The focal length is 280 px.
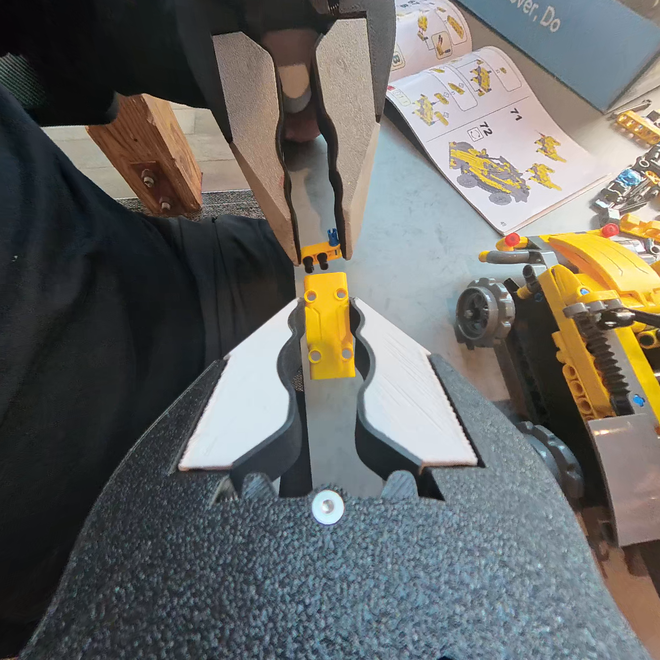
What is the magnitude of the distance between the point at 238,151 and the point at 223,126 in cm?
1.1

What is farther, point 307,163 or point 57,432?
point 307,163

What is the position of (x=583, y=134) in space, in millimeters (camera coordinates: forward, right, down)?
(246, 225, -174)

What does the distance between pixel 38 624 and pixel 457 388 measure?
387 mm

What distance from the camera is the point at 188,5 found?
0.118 metres

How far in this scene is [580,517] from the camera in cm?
14.4

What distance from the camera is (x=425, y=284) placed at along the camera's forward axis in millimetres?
189

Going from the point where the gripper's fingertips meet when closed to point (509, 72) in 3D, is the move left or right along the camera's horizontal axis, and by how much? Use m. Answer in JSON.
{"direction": "right", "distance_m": 0.161}

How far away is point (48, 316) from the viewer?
0.152m

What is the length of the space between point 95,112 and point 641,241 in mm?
507

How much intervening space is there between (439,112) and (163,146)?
885 mm

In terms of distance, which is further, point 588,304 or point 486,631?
point 588,304

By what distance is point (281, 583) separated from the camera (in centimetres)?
4.2

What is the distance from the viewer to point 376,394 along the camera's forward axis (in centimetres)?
8.1

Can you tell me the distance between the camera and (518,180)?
22.2 centimetres

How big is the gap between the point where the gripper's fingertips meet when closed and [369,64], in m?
0.112

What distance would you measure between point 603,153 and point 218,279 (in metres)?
0.370

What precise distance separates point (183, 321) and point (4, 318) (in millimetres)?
117

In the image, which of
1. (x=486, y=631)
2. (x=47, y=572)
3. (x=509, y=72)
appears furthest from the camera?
(x=509, y=72)

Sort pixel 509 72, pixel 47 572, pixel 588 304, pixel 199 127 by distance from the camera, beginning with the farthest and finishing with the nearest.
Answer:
1. pixel 199 127
2. pixel 509 72
3. pixel 47 572
4. pixel 588 304

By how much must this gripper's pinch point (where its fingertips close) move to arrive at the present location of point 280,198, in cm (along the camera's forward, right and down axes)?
(-1.7, -2.4, -5.1)

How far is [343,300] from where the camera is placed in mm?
147

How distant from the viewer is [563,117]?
252 millimetres

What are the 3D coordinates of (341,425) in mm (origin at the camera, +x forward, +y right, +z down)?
(155, 6, 54)

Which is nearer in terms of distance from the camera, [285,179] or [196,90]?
[285,179]

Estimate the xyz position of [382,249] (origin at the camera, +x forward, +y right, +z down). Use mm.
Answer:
(197, 37, -57)

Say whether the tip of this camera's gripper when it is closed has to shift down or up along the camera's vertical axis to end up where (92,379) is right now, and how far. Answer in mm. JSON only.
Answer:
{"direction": "down", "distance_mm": 44}
